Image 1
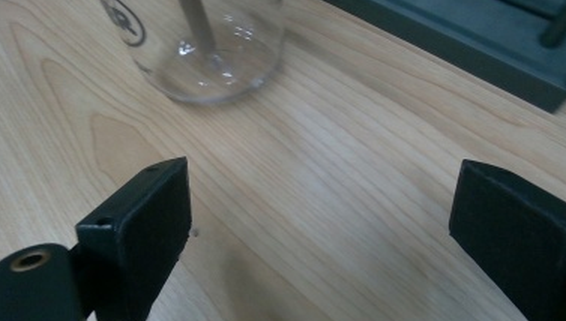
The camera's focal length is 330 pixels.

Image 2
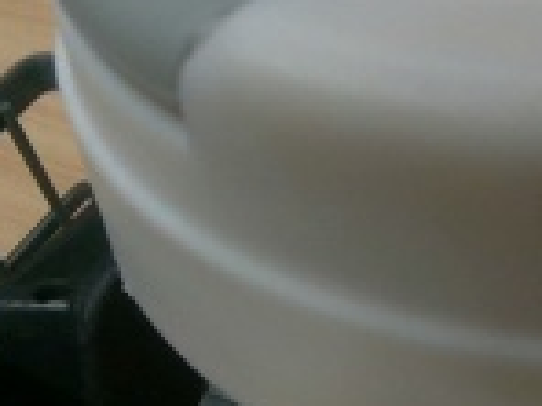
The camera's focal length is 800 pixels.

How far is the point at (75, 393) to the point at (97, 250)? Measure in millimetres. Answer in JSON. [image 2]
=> {"value_mm": 13}
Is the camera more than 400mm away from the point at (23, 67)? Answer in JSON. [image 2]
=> {"value": false}
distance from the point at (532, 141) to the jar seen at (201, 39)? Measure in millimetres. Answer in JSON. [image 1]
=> {"value_mm": 142}
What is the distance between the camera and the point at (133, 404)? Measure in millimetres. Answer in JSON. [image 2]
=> {"value_mm": 80}
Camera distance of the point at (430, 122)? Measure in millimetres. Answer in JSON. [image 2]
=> {"value_mm": 39}
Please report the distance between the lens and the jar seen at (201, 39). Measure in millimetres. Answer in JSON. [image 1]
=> {"value_mm": 125}
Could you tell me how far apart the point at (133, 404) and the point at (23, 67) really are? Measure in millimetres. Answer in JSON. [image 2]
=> {"value_mm": 125}
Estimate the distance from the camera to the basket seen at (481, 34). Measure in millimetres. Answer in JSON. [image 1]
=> {"value_mm": 150}
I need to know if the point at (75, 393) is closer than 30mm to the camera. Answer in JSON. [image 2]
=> {"value": false}
